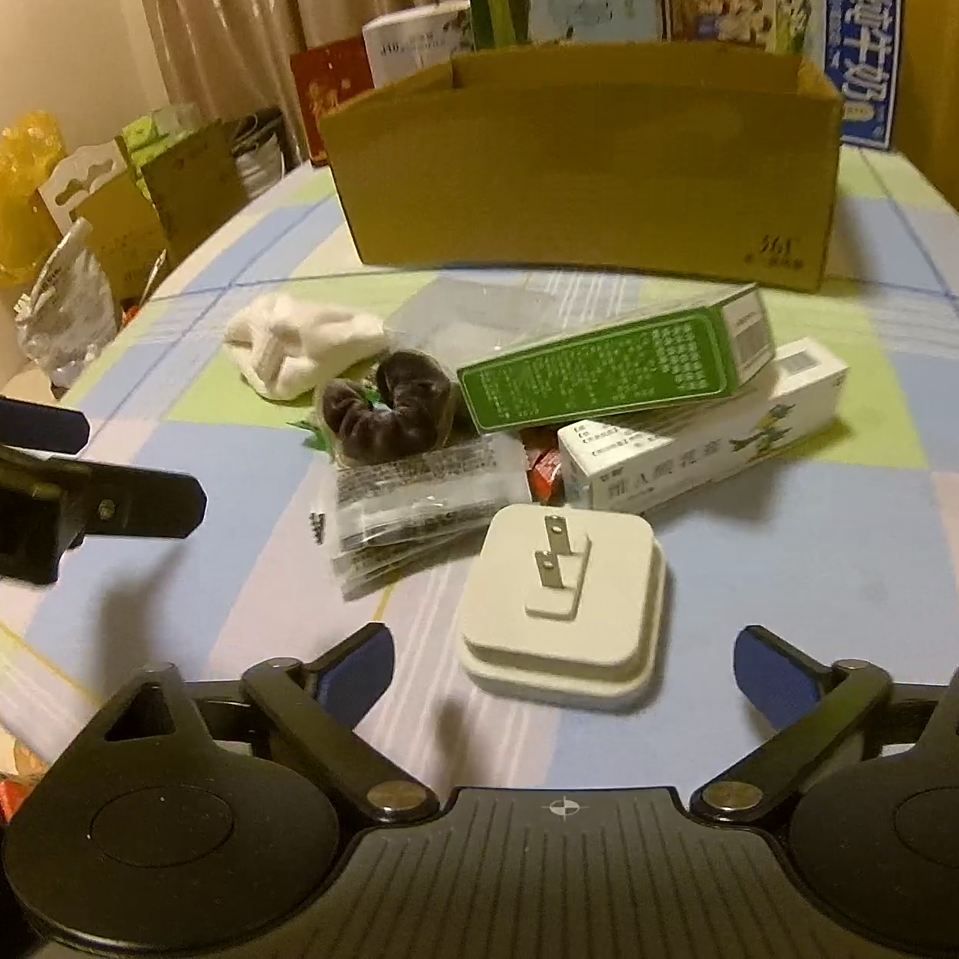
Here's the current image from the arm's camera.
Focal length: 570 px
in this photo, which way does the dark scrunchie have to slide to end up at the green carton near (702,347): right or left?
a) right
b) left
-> a
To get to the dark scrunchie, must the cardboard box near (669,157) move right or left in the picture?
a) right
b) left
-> b
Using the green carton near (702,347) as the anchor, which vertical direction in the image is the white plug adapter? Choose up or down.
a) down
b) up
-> a
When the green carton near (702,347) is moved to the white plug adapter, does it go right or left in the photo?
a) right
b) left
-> b
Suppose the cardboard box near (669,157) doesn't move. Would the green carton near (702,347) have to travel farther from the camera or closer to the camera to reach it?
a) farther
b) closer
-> a
